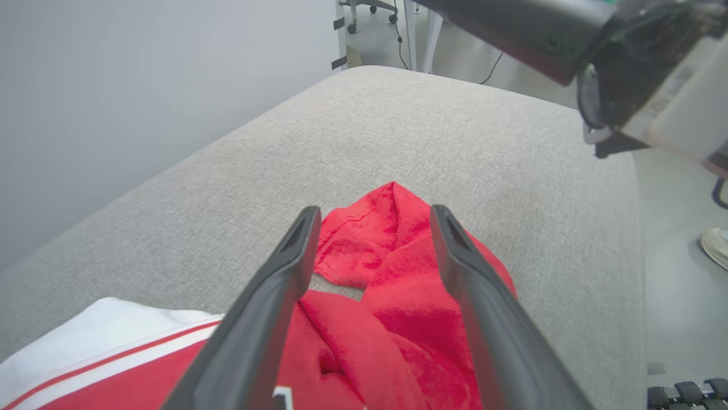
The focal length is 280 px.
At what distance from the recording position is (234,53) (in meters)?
0.529

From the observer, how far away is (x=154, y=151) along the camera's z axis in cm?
48.5

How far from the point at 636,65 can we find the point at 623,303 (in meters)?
0.225

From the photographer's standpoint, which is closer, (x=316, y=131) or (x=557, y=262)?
(x=557, y=262)

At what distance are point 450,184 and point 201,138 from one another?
495 millimetres

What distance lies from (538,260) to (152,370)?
27.8 centimetres

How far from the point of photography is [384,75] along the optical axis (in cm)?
56.6

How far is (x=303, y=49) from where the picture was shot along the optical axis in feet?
2.162

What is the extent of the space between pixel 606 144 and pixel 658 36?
0.036 metres

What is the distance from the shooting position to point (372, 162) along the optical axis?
0.328m

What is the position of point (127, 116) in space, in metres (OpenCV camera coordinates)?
(-0.383, -0.126, 0.429)

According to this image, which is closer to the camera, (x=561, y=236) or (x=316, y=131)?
(x=561, y=236)

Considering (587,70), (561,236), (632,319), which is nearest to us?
(587,70)

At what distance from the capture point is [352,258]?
212 mm

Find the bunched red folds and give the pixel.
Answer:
(398, 273)

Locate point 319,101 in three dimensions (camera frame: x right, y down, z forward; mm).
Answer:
(-79, -161, 475)

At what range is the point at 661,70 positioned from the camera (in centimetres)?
7.6

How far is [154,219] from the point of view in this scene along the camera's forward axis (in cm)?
26.2
